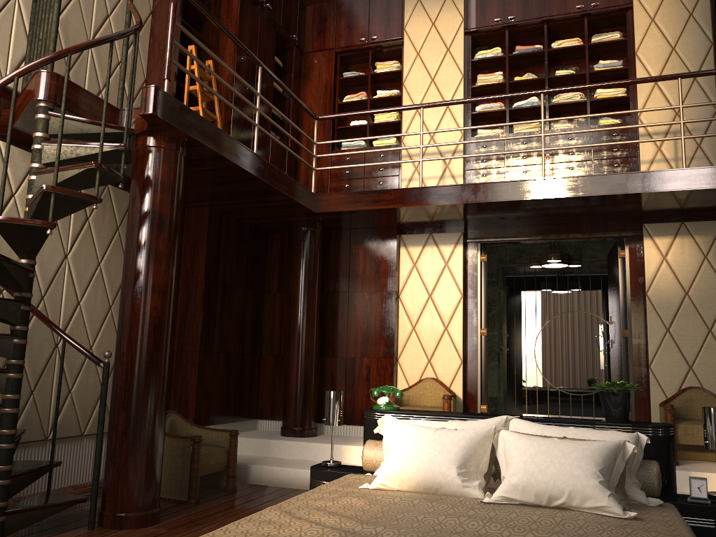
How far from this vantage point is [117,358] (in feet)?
11.4

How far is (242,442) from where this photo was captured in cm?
525

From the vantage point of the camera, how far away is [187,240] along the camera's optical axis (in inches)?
208

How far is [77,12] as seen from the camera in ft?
13.9

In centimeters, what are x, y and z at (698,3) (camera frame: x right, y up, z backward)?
(291, 226, -528)

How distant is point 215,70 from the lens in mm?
5374

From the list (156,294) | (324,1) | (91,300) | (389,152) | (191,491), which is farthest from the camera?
(324,1)

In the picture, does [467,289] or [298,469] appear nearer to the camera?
[298,469]

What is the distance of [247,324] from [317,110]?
2.34 m

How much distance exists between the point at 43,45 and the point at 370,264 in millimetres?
3227

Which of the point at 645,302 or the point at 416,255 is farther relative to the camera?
the point at 416,255

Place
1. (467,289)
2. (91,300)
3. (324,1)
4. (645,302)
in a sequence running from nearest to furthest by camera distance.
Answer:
1. (91,300)
2. (645,302)
3. (467,289)
4. (324,1)

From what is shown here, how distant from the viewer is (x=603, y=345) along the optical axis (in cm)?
688

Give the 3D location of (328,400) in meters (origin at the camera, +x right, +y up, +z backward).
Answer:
(-0.16, -0.70, -3.31)

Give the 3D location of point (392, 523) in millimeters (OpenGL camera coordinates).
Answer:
(115, -846, -2059)

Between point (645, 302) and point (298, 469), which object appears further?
point (645, 302)

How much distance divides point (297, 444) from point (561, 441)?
303 centimetres

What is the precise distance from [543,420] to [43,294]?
308 centimetres

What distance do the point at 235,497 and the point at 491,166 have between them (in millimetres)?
3575

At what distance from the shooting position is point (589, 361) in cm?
690

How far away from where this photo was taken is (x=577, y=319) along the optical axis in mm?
7017

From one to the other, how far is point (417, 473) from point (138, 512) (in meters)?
1.72

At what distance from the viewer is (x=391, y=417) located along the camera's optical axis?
2768 mm
